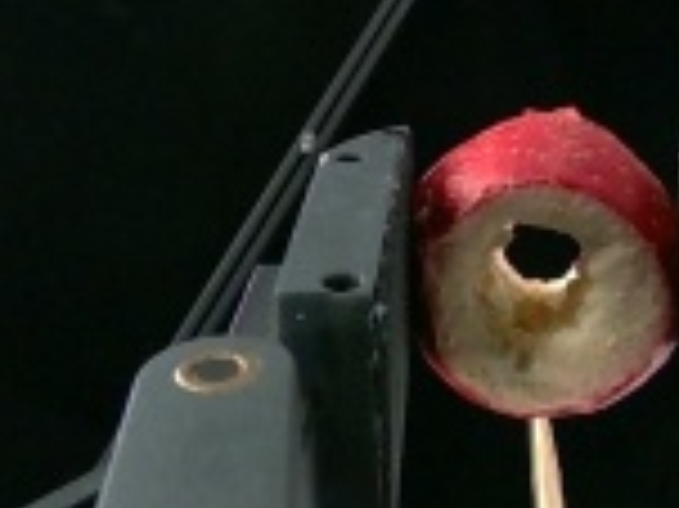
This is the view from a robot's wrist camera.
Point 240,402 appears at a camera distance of 2.7 inches.
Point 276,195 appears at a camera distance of 54.4 inches.
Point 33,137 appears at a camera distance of 54.9 inches.
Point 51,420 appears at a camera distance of 53.3 inches.
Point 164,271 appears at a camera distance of 54.8 inches.
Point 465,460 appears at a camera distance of 54.8 inches.
